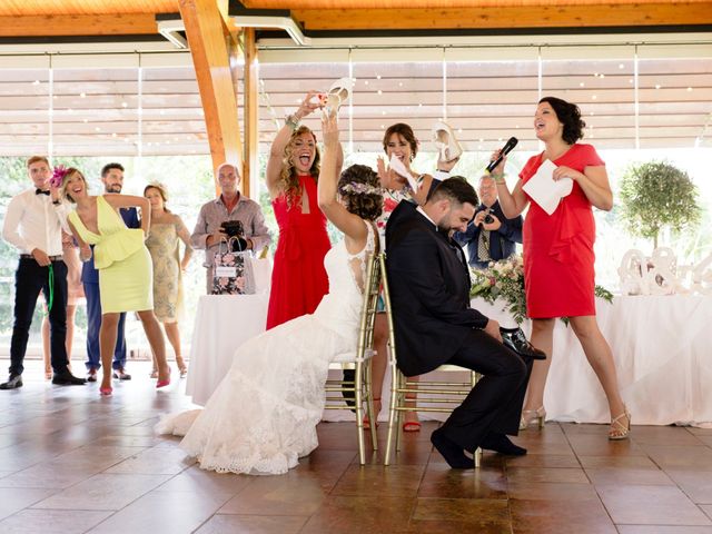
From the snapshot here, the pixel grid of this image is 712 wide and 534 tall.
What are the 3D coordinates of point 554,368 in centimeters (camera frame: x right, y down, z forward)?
(108, 56, 518)

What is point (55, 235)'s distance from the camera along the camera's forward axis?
7.22 meters

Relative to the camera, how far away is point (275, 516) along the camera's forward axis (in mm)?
3018

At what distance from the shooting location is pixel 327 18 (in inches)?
354

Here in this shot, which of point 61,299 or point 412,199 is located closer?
point 412,199

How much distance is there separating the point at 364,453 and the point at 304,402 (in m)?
0.33

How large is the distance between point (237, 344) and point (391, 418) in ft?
5.62

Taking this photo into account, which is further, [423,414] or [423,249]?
[423,414]

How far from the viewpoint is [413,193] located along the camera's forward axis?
4.41 metres

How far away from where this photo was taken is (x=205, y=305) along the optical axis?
546 cm

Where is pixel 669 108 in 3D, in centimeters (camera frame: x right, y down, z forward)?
(300, -152, 909)

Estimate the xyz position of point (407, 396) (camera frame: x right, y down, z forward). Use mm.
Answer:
(259, 649, 4750)

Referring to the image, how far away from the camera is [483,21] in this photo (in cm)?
886

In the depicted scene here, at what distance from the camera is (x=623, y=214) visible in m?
6.21

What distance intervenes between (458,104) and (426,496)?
21.2 ft

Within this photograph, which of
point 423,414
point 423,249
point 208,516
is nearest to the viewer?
point 208,516

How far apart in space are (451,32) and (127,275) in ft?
13.3

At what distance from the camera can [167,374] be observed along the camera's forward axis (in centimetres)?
697

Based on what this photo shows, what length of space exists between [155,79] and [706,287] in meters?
6.28

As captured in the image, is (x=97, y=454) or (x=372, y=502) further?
(x=97, y=454)

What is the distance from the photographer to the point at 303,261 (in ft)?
15.7

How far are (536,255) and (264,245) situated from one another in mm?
2346

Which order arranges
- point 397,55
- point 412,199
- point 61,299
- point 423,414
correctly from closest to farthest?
point 412,199
point 423,414
point 61,299
point 397,55
